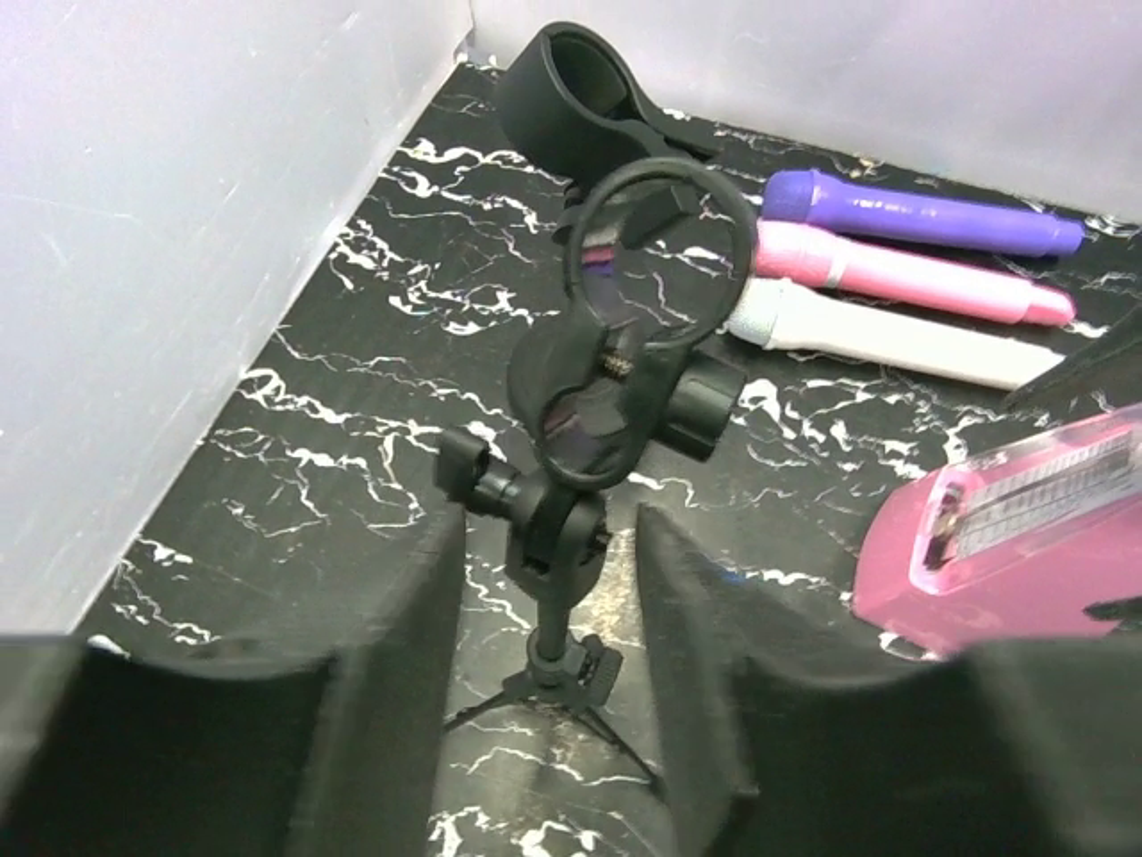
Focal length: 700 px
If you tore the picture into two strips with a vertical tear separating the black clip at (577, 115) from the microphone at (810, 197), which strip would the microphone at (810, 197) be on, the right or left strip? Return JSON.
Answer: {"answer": "right"}
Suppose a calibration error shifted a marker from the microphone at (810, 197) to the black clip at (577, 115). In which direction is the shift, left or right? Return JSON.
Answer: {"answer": "left"}
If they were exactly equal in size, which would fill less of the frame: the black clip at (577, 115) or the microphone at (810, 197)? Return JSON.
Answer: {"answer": "the microphone"}
